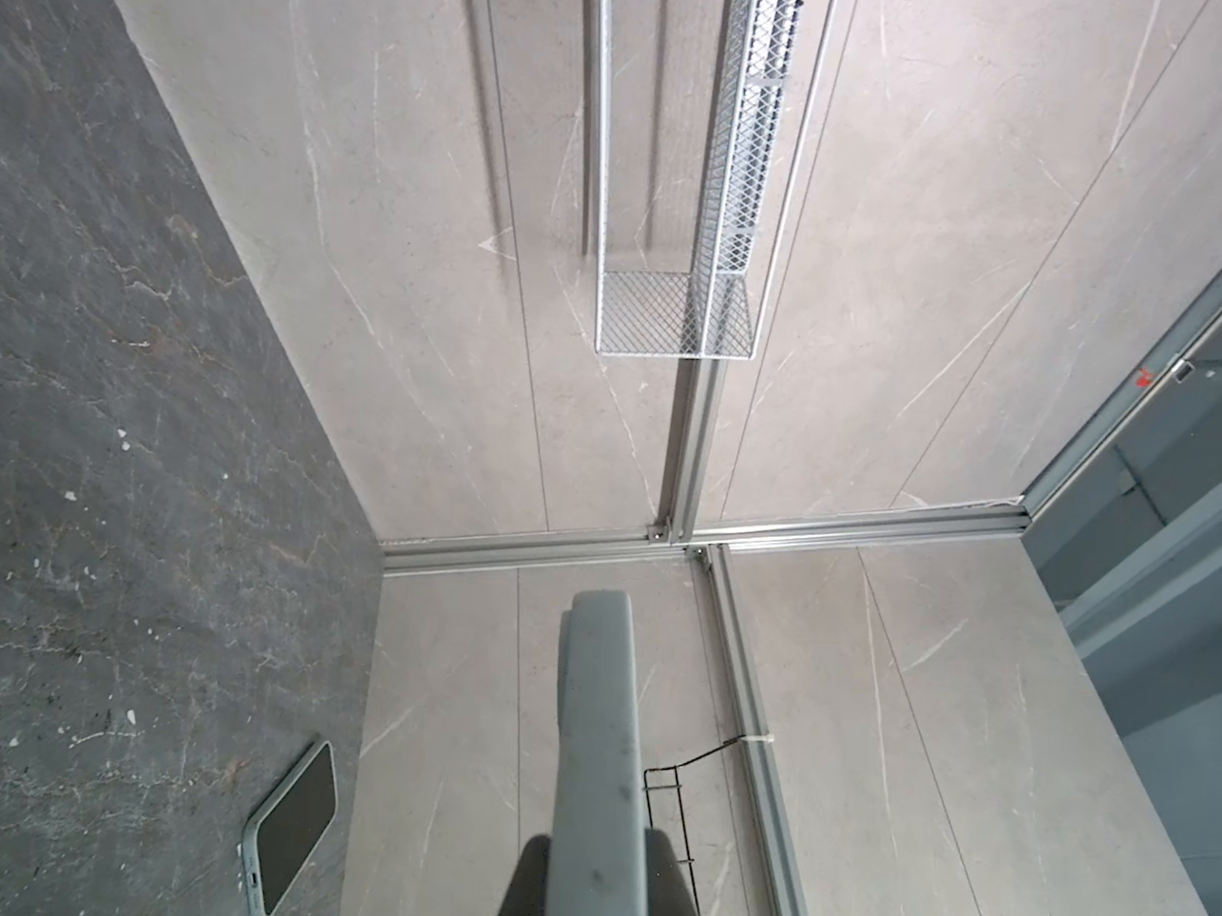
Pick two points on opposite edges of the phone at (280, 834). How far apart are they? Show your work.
Real size: about 14.1 cm
Edges: (245, 889), (332, 757)
Size in pixels = sqrt((332 - 245)^2 + (889 - 757)^2) = 158 px
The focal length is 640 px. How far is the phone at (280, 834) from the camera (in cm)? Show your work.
Distance from the camera = focal length * real size / size in pixels = 640 * 14.1 / 158 = 57.1 cm
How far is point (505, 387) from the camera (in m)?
0.698
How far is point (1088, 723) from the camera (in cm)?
81.3
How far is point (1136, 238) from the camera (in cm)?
60.7
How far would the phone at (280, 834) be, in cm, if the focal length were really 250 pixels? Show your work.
Distance from the camera = focal length * real size / size in pixels = 250 * 14.1 / 158 = 22.3 cm
